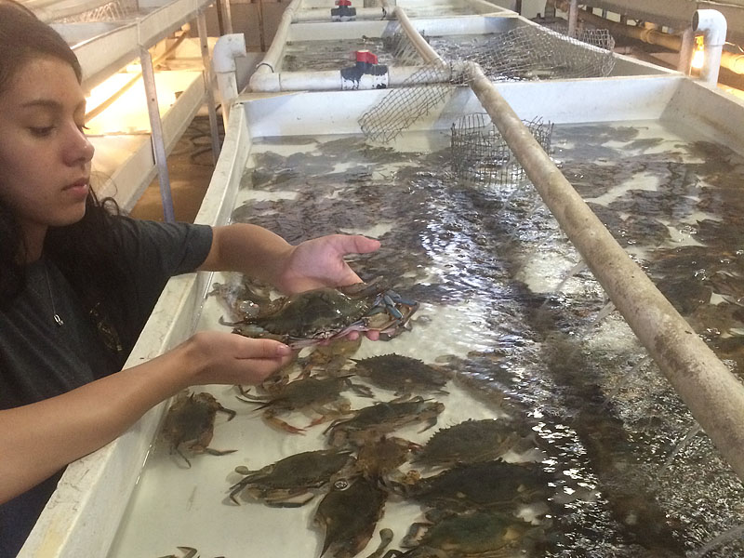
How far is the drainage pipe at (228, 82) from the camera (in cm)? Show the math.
Endpoints: (225, 34), (225, 131)
Physical size ≈ 25.5 cm
Size in pixels = 131 − 34 = 97 px
Focal length ≈ 620 px
Distance from the camera = focal length × physical size ÷ size in pixels = 620 × 25.5 ÷ 97 = 163.0 cm
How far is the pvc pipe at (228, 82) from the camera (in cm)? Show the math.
Endpoints: (243, 34), (225, 130)
Physical size ≈ 26.0 cm
Size in pixels = √((243 − 225)² + (130 − 34)²) = 98 px
Distance from the camera = focal length × physical size ÷ size in pixels = 620 × 26.0 ÷ 98 = 164.5 cm
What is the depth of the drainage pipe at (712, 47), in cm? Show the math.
Endpoints: (709, 8), (709, 84)
Physical size ≈ 21.2 cm
Size in pixels = 84 − 8 = 76 px
Distance from the camera = focal length × physical size ÷ size in pixels = 620 × 21.2 ÷ 76 = 172.9 cm
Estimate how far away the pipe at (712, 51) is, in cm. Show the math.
Endpoints: (712, 9), (704, 82)
Physical size ≈ 20.4 cm
Size in pixels = √((712 − 704)² + (82 − 9)²) = 73 px
Distance from the camera = focal length × physical size ÷ size in pixels = 620 × 20.4 ÷ 73 = 173.3 cm
